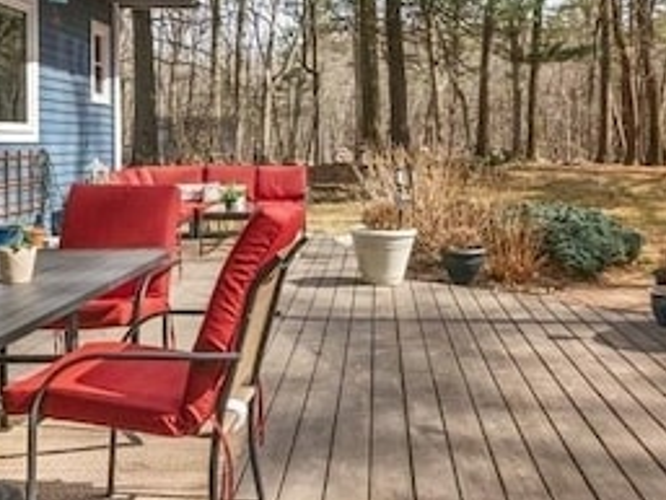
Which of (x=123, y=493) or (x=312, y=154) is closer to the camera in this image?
(x=123, y=493)

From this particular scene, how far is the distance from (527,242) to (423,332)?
1963 mm

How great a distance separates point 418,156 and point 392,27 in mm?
5667

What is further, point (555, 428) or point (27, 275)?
point (555, 428)

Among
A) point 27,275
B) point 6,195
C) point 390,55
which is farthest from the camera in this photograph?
point 390,55

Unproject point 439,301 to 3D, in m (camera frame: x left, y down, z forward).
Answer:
(-0.71, 0.32, 5.89)

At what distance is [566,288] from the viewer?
648cm

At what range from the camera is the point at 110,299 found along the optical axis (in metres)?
3.82

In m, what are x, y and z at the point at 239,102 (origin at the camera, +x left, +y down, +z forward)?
(2.16, -3.52, 20.86)

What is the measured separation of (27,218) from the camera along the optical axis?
8547 mm

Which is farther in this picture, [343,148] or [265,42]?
[343,148]

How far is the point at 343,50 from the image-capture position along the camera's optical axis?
2332 cm

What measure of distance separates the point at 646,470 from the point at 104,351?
1774 millimetres

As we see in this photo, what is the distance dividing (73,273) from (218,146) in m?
17.7

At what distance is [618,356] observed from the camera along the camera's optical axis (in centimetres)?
447

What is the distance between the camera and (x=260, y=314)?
8.06 feet

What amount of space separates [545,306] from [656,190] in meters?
6.95

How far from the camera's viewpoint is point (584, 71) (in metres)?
26.0

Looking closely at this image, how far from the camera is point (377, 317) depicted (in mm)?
5415

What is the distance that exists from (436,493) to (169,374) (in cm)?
89

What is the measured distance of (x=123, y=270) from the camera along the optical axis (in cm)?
299

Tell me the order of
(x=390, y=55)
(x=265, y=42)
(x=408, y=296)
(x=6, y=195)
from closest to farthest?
(x=408, y=296) < (x=6, y=195) < (x=390, y=55) < (x=265, y=42)

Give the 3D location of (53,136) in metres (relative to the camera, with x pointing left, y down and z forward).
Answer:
(2.76, -1.16, 8.98)
